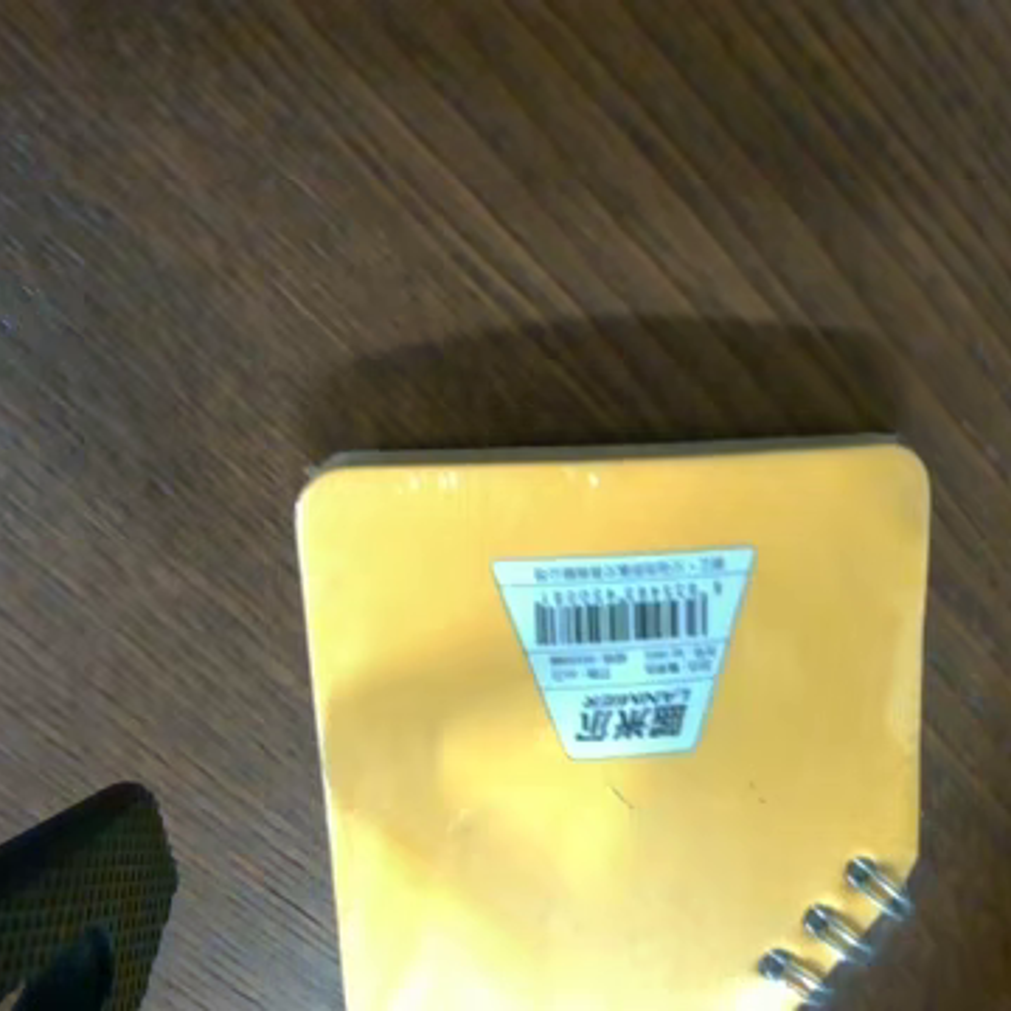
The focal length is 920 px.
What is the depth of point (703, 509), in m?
0.11
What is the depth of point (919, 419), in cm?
13.2
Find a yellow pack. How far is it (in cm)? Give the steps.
Pixel: (613, 627)
Edges: (322, 739), (920, 719)
Span in the image = sqrt((920 - 322)^2 + (739 - 719)^2) = 598 px
Physical span: about 7.9 cm
Distance from the camera = focal length * physical span / span in the image = 920 * 7.9 / 598 = 12.2 cm
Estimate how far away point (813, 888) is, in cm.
12.4
